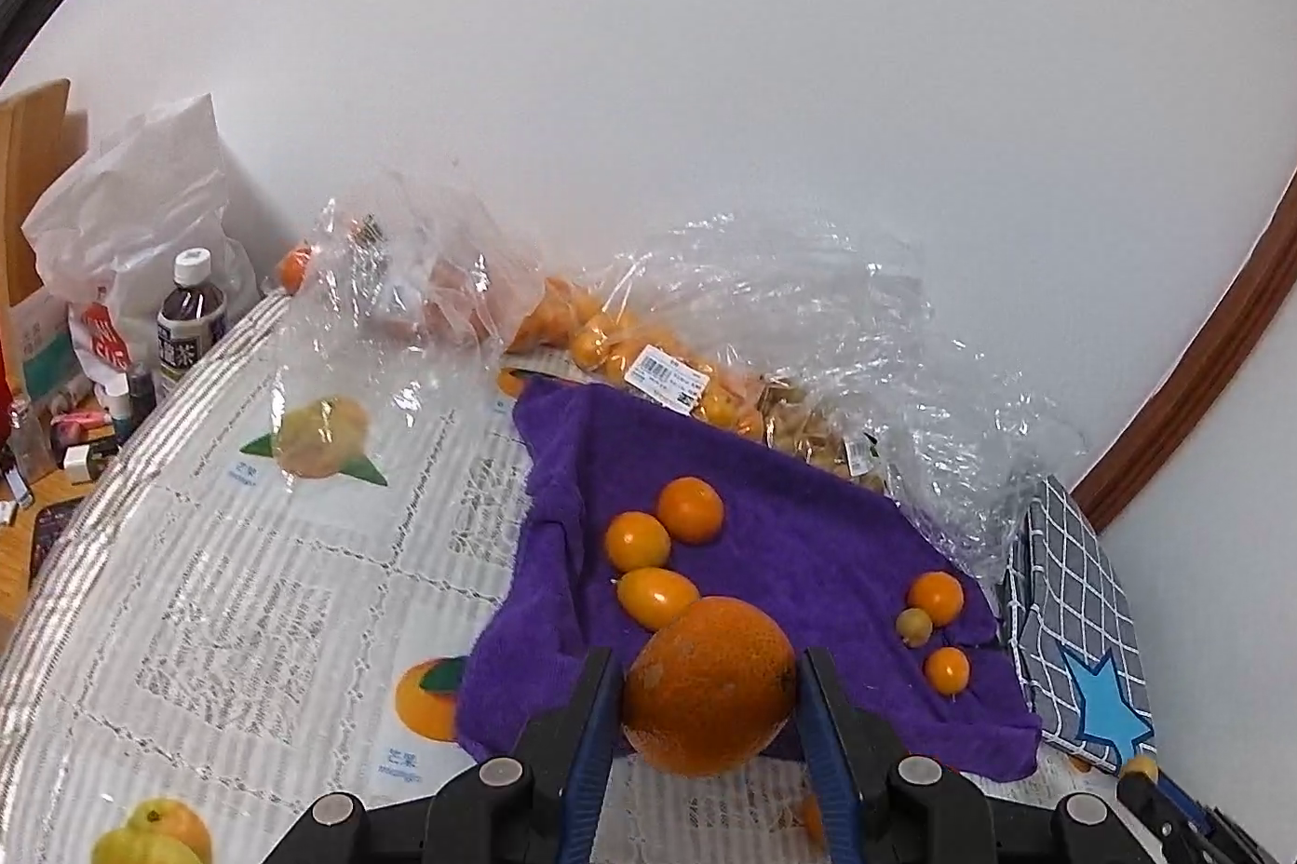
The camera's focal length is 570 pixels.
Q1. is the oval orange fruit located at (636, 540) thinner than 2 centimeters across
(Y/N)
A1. N

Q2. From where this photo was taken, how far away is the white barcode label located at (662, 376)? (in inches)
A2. I'd estimate 17.1 inches.

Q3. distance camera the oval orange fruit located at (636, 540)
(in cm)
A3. 29.2 centimeters.

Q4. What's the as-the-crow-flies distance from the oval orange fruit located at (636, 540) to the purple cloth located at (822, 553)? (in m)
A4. Estimated: 0.168 meters.

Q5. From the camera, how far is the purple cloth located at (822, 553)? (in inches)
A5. Maybe 16.1 inches.

